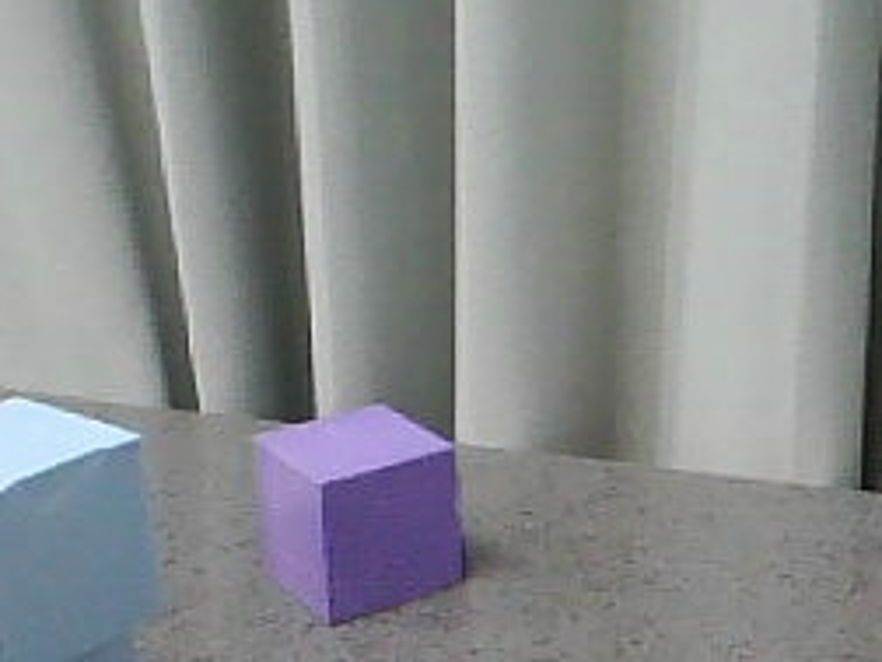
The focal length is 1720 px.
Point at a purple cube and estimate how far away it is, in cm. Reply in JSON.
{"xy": [362, 488], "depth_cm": 65.0}
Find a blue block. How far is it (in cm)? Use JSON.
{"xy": [12, 541], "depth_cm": 48.7}
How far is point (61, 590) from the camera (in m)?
0.51
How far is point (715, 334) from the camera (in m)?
0.79
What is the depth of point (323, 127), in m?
0.81
